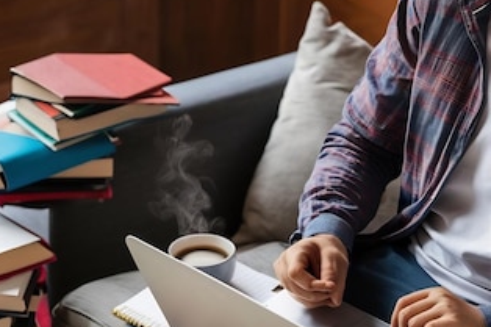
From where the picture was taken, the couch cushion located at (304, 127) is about 3.14 metres away.
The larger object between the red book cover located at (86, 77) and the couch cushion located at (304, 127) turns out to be the couch cushion.
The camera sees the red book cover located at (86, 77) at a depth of 3.04 metres.
